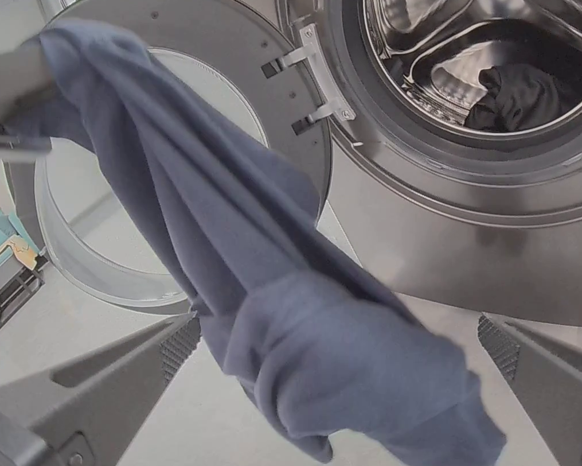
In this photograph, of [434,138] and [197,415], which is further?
[197,415]

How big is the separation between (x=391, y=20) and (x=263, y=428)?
0.831 meters

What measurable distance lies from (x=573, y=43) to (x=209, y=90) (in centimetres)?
56.3

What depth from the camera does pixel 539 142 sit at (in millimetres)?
253

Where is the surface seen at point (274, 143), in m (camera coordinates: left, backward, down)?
(0.020, -0.344, -0.105)

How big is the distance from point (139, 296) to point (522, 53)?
0.680 m

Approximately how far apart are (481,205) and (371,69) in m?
0.221

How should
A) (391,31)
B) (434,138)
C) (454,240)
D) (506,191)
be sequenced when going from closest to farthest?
(506,191)
(434,138)
(454,240)
(391,31)

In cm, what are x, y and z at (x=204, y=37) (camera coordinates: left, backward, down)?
(10.0, -27.5, -20.5)

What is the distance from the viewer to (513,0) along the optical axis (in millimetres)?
293

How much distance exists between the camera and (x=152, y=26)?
26.0 centimetres

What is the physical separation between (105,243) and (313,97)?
334mm

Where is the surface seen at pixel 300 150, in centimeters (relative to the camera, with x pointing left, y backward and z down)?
(-1.0, -35.0, -9.9)

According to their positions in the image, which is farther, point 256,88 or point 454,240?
point 454,240

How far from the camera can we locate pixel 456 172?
0.307 meters

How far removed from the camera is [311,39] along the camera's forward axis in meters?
0.307

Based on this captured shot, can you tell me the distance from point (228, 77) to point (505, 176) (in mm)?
327

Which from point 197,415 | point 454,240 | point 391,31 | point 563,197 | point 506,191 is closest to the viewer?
point 563,197

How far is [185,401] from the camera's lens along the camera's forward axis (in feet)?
2.174

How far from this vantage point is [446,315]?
51.2cm

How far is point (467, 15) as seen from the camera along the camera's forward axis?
0.362 m

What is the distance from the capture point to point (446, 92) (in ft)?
1.647
